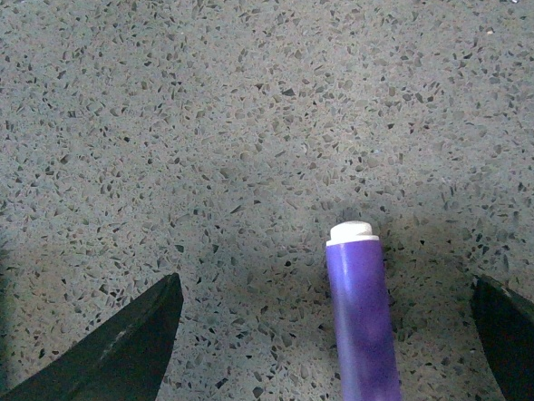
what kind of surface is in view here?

It's a grey, speckled hard surface that looks like terrazzo.

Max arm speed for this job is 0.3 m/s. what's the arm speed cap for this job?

The arm speed is capped at 0.3 m/s.

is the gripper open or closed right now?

The gripper is open, with its two fingers well apart.

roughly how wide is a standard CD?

A standard CD is about 12 cm across.

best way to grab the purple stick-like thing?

Pinch gently across its sides.

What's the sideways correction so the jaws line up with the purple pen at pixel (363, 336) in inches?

0.4 inches right

